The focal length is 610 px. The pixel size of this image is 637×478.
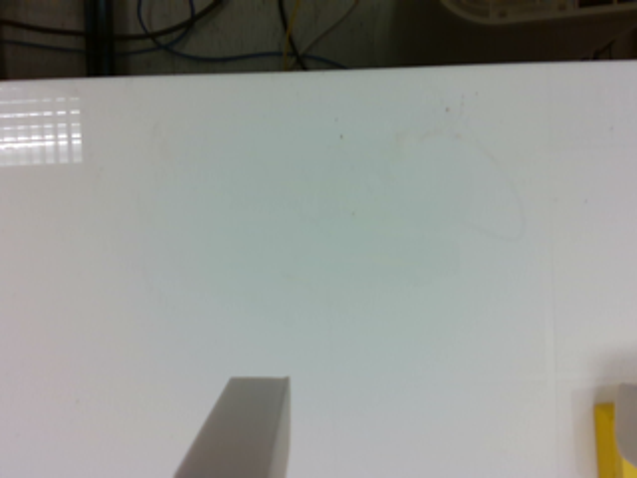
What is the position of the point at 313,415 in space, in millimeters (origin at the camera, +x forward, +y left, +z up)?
(323, 4, -94)

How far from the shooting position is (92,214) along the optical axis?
32.1 centimetres

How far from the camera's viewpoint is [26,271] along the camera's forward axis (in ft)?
1.057

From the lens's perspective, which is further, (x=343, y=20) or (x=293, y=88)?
(x=343, y=20)

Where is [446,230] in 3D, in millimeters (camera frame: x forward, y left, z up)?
(320, -66, 4)

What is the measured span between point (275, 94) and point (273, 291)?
4.05 inches

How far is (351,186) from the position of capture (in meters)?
0.319

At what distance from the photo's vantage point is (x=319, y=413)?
32.3 cm

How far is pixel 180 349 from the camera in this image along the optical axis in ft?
1.060

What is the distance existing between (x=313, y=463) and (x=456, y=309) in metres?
0.111

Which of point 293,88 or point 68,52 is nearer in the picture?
point 293,88

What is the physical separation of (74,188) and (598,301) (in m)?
0.279

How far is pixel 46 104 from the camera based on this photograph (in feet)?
1.044

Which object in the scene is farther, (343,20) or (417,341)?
(343,20)

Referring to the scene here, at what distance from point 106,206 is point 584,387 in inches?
10.53

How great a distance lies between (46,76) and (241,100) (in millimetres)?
1103

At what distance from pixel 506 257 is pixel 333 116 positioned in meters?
0.117

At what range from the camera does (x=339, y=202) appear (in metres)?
0.320

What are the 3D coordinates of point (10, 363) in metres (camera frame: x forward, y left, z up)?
(0.324, 0.163, -0.066)

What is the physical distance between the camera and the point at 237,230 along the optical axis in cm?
32.1

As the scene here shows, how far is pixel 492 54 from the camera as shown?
96.5 centimetres
